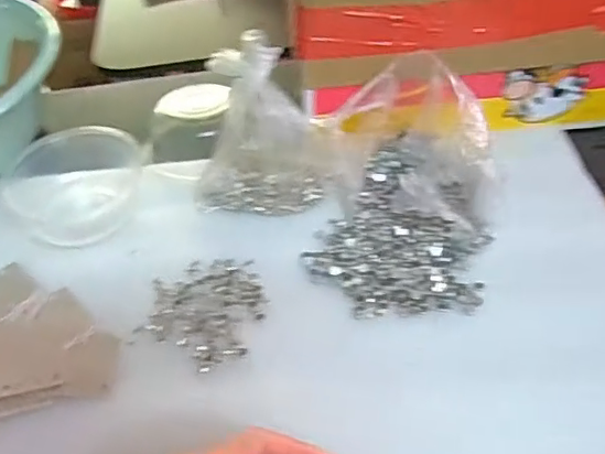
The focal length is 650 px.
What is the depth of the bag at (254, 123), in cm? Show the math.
Opposite edges: (260, 30), (260, 214)
Physical size ≈ 14.4 cm
Size in pixels = 214 - 30 = 184 px
Distance = focal length · physical size / size in pixels = 650 · 14.4 / 184 = 50.9 cm
